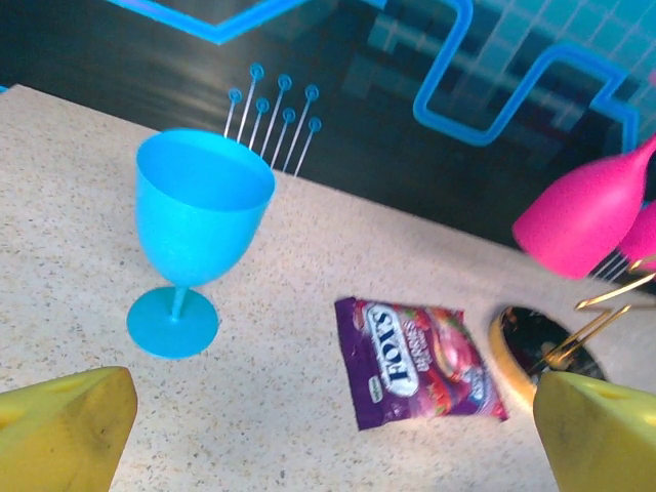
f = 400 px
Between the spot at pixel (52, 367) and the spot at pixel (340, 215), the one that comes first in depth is the spot at pixel (52, 367).
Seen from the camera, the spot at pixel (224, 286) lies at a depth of 40 cm.
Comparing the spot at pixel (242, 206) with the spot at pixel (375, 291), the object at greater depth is the spot at pixel (375, 291).
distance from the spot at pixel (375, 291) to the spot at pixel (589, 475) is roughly 40 cm
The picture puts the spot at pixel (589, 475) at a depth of 8 cm.
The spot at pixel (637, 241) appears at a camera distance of 45 cm.
